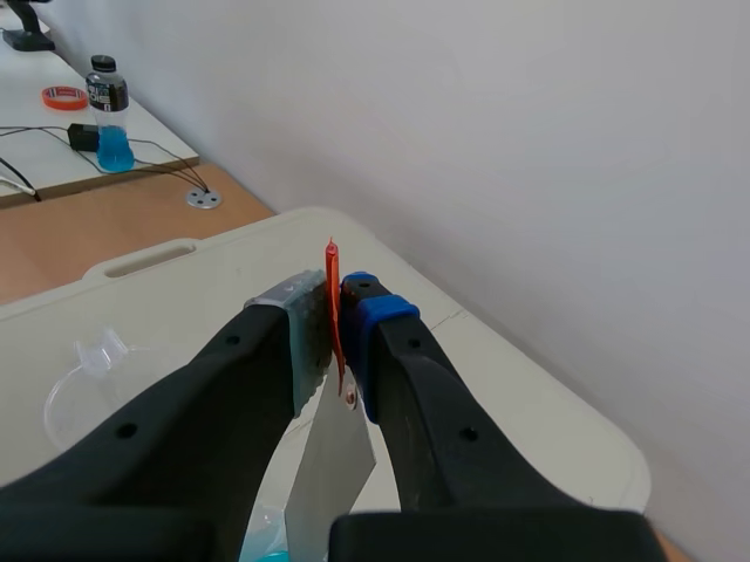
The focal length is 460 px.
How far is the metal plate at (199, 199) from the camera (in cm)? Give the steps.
True span ≈ 7.4 cm
Opposite edges: (185, 195), (220, 202)
Apparent span = √((220 − 185)² + (202 − 195)²) = 36 px
Distance = focal length × true span / apparent span = 460 × 7.4 / 36 = 94.6 cm
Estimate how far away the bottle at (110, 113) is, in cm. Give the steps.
True span ≈ 22.7 cm
Opposite edges: (102, 55), (119, 171)
Apparent span = √((119 − 102)² + (171 − 55)²) = 117 px
Distance = focal length × true span / apparent span = 460 × 22.7 / 117 = 89.2 cm
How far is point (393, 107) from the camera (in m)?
0.72
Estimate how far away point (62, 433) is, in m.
0.30
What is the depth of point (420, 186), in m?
0.75
